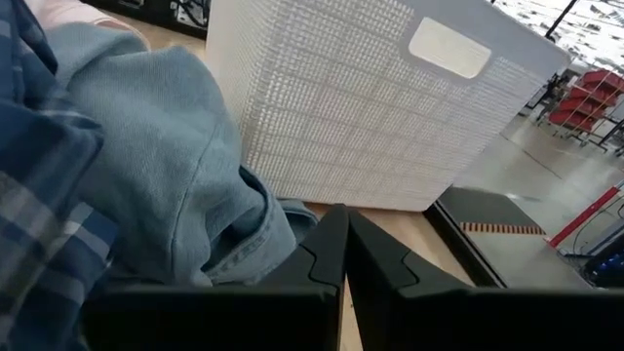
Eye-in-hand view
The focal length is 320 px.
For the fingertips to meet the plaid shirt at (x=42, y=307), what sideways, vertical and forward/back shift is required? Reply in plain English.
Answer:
About 9.4 centimeters to the left, 1.7 centimeters down and 1.9 centimeters back.
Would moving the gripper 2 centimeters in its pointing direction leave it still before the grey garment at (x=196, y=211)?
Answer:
yes
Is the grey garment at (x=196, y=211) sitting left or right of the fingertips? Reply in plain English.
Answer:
The grey garment at (x=196, y=211)? left.
